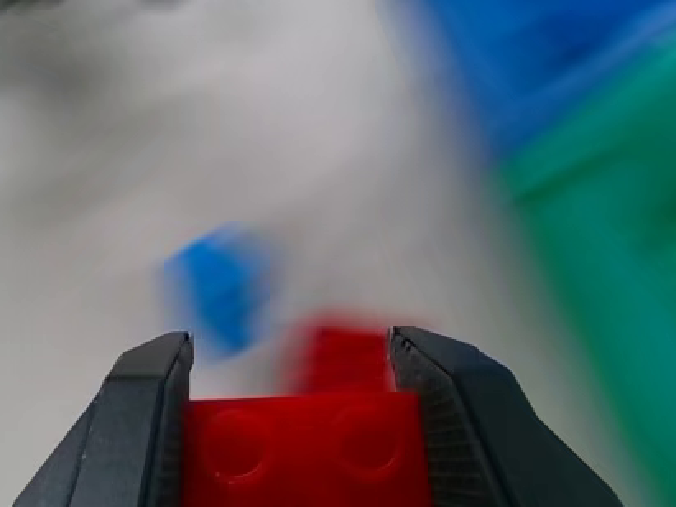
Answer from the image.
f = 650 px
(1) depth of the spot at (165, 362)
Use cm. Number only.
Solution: 8.1
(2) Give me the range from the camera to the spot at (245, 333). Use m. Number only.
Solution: 0.178
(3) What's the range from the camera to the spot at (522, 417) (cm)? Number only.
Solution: 7.1
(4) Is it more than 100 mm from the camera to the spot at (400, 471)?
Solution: no
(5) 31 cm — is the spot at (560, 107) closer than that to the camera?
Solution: yes
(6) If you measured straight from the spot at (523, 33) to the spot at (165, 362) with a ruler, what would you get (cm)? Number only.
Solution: 26.0
